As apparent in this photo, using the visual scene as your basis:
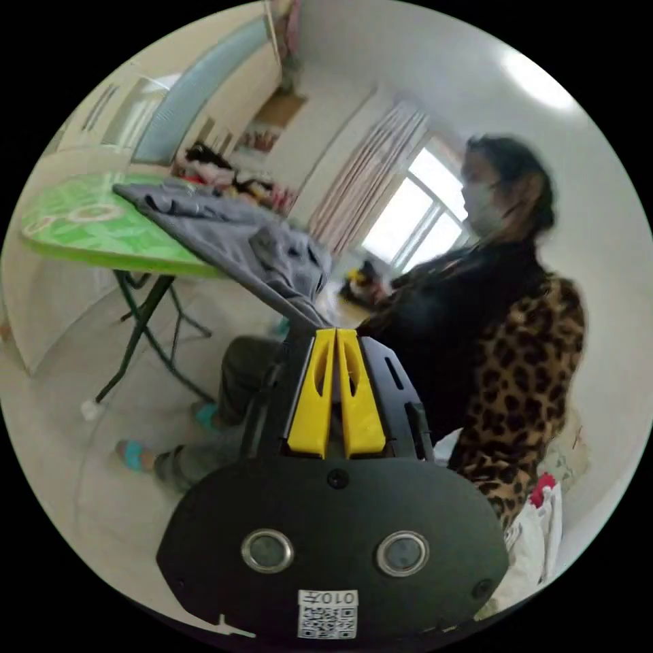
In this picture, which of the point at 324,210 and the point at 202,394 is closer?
the point at 202,394

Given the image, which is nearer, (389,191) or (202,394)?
(202,394)

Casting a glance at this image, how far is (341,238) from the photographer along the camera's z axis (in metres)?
2.197

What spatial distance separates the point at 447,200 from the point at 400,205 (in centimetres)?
84.3

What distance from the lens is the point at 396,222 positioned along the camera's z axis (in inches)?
101.55

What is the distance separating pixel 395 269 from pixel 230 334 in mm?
2582

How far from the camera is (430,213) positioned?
2.467 metres

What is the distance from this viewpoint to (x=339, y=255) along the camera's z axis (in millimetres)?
2329

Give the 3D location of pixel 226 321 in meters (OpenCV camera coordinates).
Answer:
(-0.804, -0.092, 1.405)

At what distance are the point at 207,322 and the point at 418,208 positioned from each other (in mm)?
3247

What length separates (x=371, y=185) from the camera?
1835 mm

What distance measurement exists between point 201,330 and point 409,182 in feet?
10.780

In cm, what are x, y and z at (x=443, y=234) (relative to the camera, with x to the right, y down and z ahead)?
(198.1, -168.0, 265.8)

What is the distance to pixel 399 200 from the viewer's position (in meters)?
2.378

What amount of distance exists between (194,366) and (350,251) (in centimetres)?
222.7

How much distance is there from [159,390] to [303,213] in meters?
2.297

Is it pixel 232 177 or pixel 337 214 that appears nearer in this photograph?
pixel 232 177

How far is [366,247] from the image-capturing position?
2.715m

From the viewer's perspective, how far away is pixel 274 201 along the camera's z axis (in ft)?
6.566

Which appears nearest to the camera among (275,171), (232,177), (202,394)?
(202,394)

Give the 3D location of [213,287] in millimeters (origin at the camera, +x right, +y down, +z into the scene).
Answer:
(-1097, -437, 1618)

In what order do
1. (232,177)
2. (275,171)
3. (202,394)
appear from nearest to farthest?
1. (202,394)
2. (232,177)
3. (275,171)

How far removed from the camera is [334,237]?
2149 mm
